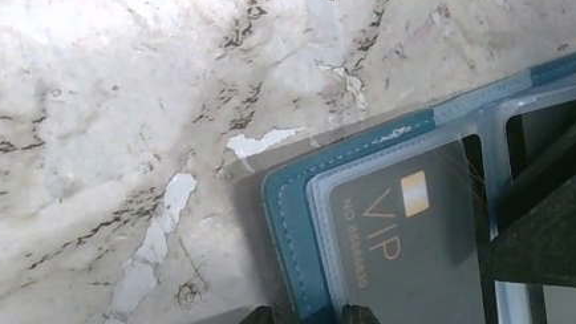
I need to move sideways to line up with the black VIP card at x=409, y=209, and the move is 3 centimeters right.
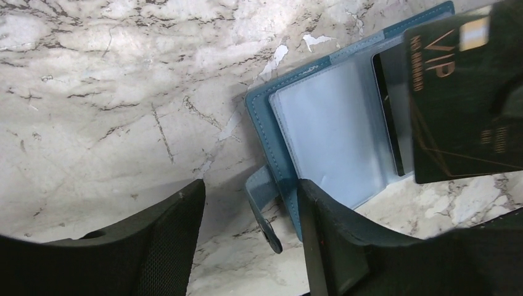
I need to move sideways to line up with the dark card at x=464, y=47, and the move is 9 centimeters right.
